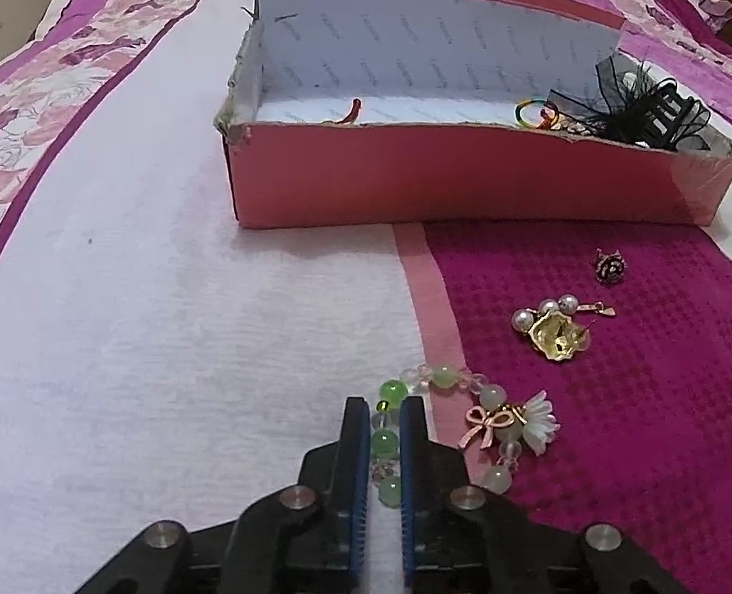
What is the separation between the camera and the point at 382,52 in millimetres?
264

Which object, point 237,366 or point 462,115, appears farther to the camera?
point 462,115

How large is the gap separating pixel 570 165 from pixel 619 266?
0.046 metres

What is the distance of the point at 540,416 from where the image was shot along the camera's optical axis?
0.366 feet

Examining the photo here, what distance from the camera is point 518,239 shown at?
0.170 metres

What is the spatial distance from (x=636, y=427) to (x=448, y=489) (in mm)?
72

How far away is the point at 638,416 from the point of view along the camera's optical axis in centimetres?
11.3

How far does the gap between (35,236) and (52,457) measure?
0.117 metres

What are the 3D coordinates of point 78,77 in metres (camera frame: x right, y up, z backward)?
(-0.270, 0.206, -0.305)

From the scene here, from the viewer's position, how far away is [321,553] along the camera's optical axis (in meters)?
0.066

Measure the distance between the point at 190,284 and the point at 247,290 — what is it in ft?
0.070

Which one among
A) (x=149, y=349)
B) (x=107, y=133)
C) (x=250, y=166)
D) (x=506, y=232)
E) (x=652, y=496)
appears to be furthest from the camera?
(x=107, y=133)

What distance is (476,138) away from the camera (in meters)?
0.144

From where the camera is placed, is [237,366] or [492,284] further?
[492,284]

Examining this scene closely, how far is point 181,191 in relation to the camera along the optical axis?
181mm

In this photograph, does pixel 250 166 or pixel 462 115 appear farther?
pixel 462 115

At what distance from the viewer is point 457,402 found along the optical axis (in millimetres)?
118

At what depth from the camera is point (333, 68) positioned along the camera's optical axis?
268 mm

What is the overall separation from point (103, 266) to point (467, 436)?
14.3 centimetres

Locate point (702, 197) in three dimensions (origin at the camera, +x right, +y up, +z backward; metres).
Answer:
(0.182, 0.056, -0.181)

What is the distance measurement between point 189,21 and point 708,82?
0.807 m

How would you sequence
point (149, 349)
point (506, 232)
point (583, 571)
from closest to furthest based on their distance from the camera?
point (583, 571) → point (149, 349) → point (506, 232)

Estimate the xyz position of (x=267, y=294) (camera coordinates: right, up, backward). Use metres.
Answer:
(-0.033, 0.001, -0.142)
